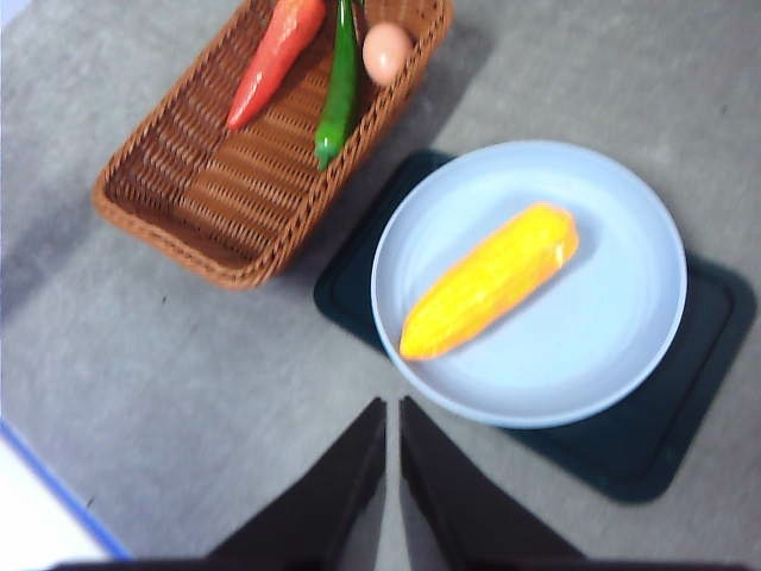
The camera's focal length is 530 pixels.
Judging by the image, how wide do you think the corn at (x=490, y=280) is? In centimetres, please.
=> 4.5cm
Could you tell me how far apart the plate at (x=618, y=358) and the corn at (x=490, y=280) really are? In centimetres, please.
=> 9.3cm
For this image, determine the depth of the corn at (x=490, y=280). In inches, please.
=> 13.2in
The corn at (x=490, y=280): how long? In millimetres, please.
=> 141mm
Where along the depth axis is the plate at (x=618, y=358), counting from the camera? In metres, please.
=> 0.334m
